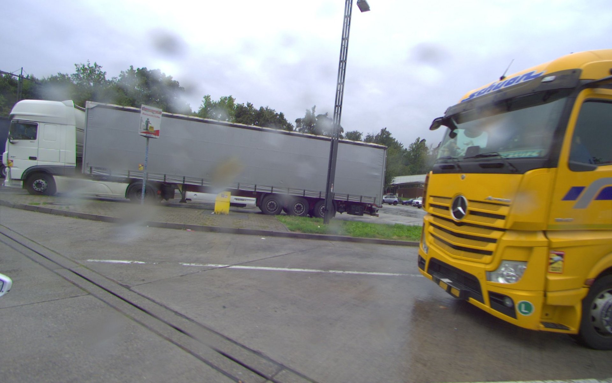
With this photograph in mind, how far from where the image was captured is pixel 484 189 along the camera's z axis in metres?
4.22

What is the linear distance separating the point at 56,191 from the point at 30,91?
186 feet

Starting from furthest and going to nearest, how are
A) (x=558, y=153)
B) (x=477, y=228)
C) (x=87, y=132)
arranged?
(x=87, y=132) → (x=477, y=228) → (x=558, y=153)

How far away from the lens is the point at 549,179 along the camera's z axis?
3517 millimetres

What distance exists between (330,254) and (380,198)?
29.6 ft

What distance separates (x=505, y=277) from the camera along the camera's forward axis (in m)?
3.86

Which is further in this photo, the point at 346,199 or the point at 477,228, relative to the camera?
the point at 346,199

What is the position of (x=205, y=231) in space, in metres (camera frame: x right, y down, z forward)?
(-2.92, 0.87, 9.03)

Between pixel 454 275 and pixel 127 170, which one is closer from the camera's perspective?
pixel 454 275

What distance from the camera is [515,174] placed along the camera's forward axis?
3.84 metres

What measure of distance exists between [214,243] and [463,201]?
215 inches

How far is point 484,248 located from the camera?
13.5 feet

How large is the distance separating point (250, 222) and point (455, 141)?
6978 millimetres

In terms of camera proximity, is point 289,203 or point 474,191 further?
point 289,203

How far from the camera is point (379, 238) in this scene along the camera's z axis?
33.9 feet

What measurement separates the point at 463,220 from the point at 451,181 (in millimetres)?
705

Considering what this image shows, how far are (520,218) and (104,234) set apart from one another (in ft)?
27.0

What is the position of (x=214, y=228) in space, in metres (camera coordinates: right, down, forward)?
(-2.67, 0.78, 9.08)

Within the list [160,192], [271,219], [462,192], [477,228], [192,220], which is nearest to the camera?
[477,228]

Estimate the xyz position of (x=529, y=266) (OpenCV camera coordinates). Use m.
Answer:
(2.54, 0.73, 3.60)

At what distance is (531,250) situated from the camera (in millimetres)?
3639

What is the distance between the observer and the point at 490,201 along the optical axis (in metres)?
4.10

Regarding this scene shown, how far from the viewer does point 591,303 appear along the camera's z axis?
3701 millimetres
